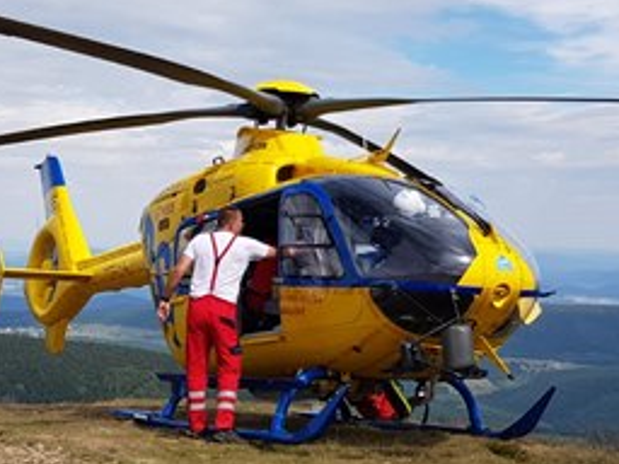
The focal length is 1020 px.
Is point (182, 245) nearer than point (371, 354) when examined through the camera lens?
No

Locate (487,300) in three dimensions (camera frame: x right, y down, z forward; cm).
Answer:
(211, 82, 1243)

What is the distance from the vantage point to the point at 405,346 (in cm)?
1264

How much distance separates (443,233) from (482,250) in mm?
513

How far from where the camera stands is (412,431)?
13.6 meters

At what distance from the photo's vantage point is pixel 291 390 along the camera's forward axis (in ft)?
43.0

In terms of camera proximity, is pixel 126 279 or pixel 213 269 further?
pixel 126 279

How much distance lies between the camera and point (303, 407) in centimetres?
1993

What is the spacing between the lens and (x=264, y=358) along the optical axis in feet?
45.0

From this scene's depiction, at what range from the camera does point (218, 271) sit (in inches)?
505

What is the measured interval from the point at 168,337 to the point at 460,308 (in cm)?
510

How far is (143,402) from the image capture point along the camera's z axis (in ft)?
62.7

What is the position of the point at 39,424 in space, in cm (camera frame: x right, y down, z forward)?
(-364, 260, 1376)

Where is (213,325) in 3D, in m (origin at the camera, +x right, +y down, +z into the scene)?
(-1.20, 1.17, 12.86)

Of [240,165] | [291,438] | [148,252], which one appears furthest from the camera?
[148,252]

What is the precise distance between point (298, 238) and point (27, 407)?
6.25 m

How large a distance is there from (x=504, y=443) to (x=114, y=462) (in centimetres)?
461

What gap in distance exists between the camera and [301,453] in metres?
12.0

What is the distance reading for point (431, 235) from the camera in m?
12.6

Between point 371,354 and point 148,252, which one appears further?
point 148,252

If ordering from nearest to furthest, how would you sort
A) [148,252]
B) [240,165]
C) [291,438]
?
[291,438]
[240,165]
[148,252]

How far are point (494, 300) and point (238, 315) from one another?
3.35 metres

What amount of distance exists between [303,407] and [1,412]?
20.9ft
